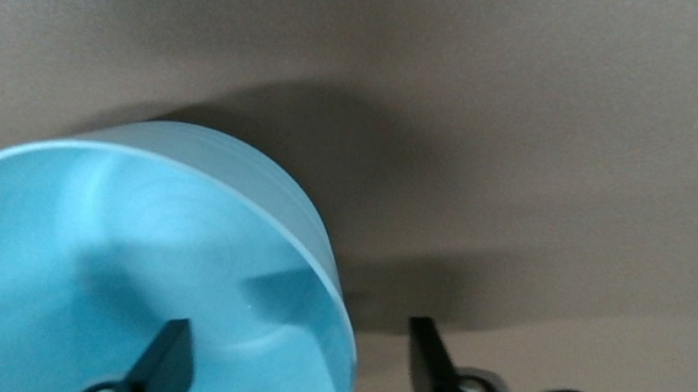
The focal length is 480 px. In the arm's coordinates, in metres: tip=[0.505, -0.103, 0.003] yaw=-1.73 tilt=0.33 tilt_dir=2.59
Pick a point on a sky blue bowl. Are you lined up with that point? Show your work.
Sky blue bowl: pixel (79, 242)
Where the gripper would land: (301, 338)
Offset right in the picture: about -0.078 m
Offset up in the picture: about 0.031 m
Picture right, in the arm's axes = (cos(yaw), sin(yaw)) = (cos(-1.73), sin(-1.73)) = (-0.159, -0.987)
Picture up, in the arm's axes = (-sin(yaw), cos(yaw)) = (0.987, -0.159)
Move = offset right * picture right + offset up * picture up = -0.078 * (-0.159, -0.987) + 0.031 * (0.987, -0.159) = (0.043, 0.072) m
Target = tip + move = (0.505, -0.103) + (0.043, 0.072) = (0.548, -0.031) m
Distance to move = sqrt(0.043^2 + 0.072^2) = 0.084 m
Lined up (within 0.02 m)? 0.084 >= 0.02, so no
